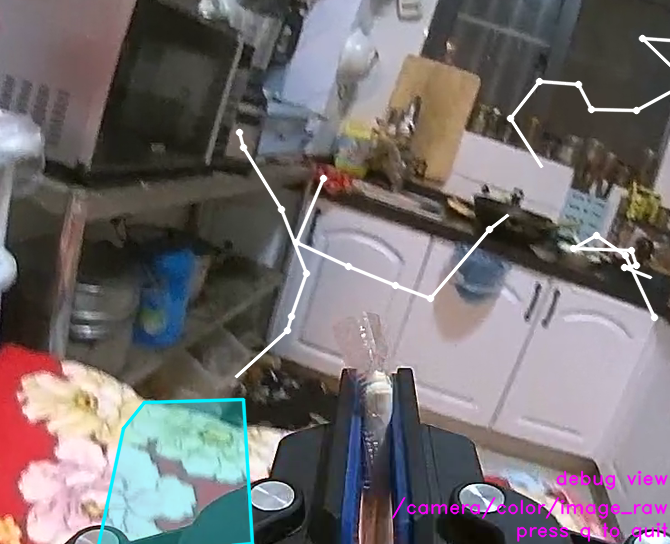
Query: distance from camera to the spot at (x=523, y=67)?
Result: 7.3 ft.
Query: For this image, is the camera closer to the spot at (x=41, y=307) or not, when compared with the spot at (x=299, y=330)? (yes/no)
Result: Yes.
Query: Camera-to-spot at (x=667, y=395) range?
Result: 4.7 ft.
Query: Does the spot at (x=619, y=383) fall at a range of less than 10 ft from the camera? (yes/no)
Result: Yes.
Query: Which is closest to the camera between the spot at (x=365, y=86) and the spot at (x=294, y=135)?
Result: The spot at (x=294, y=135).
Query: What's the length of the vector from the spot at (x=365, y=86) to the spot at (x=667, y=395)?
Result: 5.3 ft.
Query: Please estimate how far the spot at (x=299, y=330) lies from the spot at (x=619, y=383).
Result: 3.7 ft.
